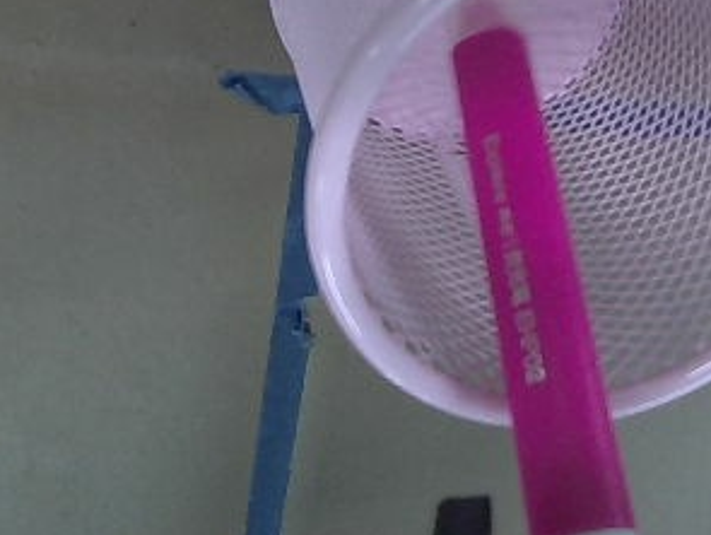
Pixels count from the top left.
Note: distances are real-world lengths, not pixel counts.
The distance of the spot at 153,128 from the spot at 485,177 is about 3.5 in.
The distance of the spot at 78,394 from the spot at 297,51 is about 4.6 in.
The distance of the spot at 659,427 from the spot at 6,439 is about 7.1 in.
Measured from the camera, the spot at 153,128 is 9.9 in away.
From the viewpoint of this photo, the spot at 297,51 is 8.4 in away.
